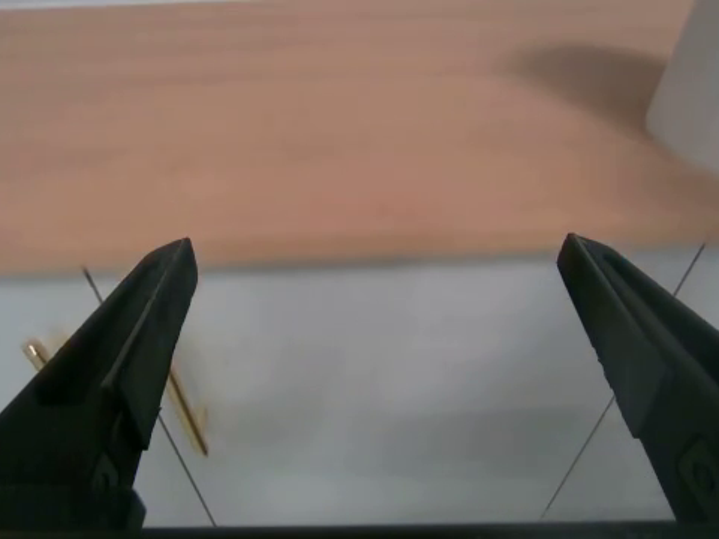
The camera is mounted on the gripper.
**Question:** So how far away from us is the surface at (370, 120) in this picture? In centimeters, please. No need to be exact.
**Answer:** roughly 36 centimeters

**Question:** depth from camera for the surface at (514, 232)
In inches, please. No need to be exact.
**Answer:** roughly 10 inches

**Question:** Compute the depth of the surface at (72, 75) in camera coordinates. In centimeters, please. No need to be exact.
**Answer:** roughly 44 centimeters

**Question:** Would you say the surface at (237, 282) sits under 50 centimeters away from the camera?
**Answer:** yes

